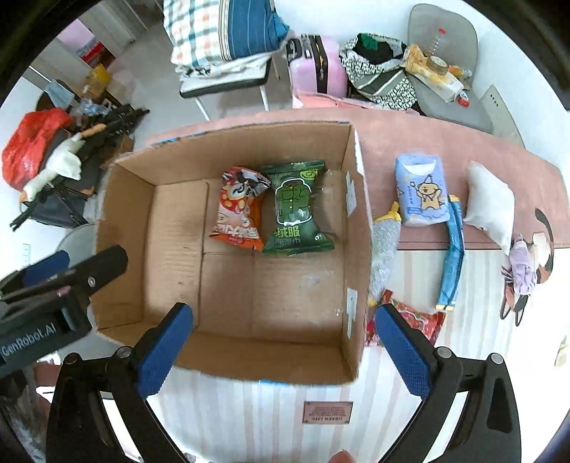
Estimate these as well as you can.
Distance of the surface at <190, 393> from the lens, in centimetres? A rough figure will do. 23 centimetres
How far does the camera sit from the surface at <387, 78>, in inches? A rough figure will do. 22 inches
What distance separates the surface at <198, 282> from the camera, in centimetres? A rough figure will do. 25 centimetres
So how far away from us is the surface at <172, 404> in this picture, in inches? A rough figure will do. 9 inches
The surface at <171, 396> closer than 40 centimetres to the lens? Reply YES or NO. YES
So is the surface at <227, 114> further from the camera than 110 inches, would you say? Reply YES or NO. NO
